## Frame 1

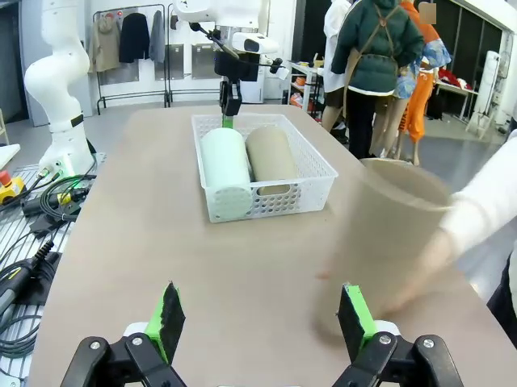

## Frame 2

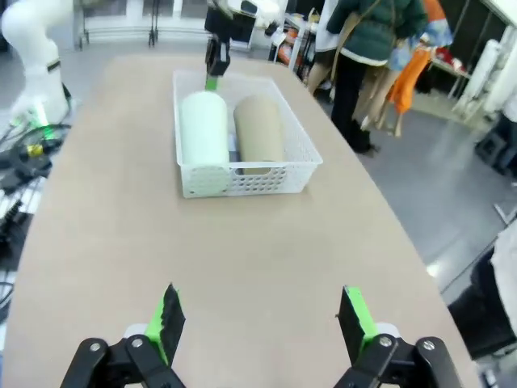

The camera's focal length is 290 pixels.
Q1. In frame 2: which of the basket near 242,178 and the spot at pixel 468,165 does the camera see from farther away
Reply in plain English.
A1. the spot at pixel 468,165

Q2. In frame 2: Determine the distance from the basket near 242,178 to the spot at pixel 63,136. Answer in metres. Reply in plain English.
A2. Best guess: 0.57 m.

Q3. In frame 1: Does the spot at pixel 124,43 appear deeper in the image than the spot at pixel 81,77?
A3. yes

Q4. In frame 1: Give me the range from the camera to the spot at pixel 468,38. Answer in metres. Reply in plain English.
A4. About 3.88 m from the camera.

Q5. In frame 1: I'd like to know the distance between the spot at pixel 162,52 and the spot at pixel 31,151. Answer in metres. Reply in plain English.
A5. Around 2.02 m, point to point.

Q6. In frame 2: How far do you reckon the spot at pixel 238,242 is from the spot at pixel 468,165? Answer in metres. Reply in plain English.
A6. Close to 3.55 m.

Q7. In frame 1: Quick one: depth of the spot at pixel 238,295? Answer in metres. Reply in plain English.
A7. 0.34 m or so.

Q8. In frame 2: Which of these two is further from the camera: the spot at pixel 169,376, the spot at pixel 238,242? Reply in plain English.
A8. the spot at pixel 238,242

